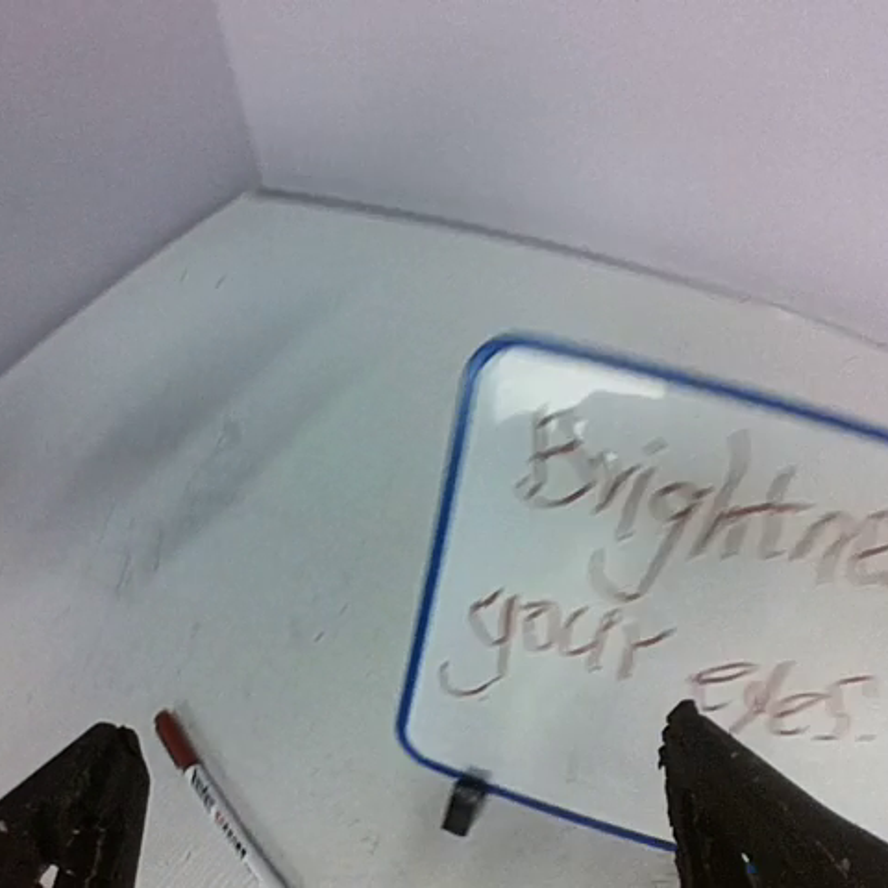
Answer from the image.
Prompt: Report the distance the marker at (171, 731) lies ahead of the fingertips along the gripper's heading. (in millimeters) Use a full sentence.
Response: Depth-wise, along the approach, the marker at (171, 731) lies in front of the fingers by 184 mm.

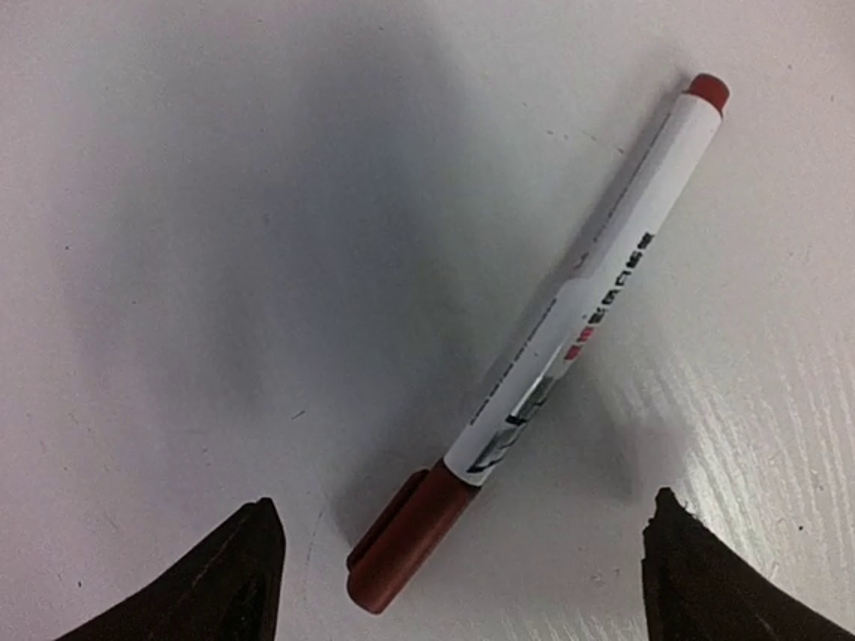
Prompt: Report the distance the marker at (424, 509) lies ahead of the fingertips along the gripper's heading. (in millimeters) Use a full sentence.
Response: Depth-wise, along the approach, the marker at (424, 509) lies in front of the fingers by 8 mm.

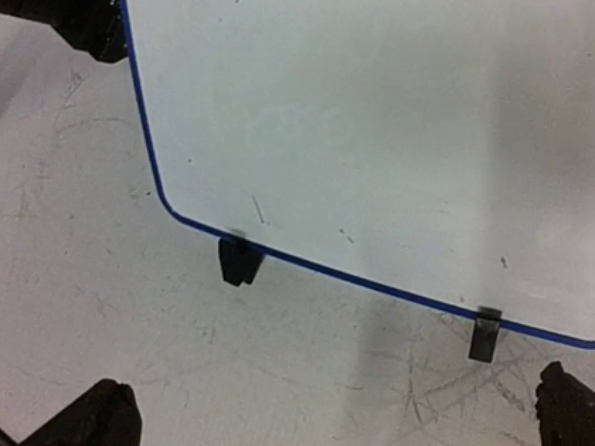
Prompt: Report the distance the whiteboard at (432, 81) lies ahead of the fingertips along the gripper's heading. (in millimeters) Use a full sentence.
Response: Depth-wise, along the approach, the whiteboard at (432, 81) lies in front of the fingers by 129 mm.

